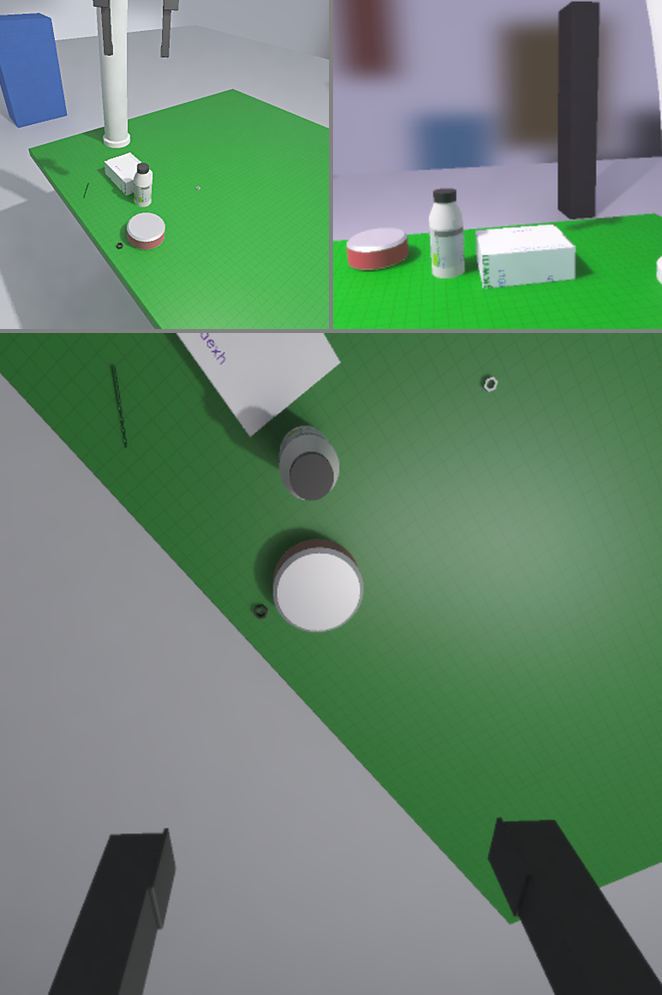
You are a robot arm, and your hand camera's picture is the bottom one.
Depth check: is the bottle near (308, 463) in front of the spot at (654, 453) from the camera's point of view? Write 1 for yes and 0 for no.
1

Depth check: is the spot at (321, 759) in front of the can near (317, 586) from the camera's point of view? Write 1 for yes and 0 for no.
0

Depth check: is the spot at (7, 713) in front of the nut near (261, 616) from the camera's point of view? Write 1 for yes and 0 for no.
0

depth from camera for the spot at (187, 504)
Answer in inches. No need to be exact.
18

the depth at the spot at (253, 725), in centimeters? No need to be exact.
137

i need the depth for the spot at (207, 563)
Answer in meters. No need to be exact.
0.47

